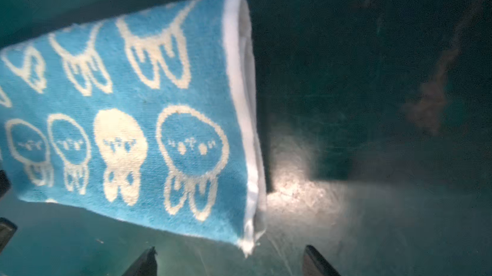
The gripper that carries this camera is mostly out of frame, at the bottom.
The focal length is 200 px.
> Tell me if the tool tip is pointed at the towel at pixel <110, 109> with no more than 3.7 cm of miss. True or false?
False.
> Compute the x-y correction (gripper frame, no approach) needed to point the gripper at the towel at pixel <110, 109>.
Left: 6.8 cm, up: 5.2 cm.
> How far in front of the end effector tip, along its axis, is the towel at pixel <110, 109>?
6.1 cm.
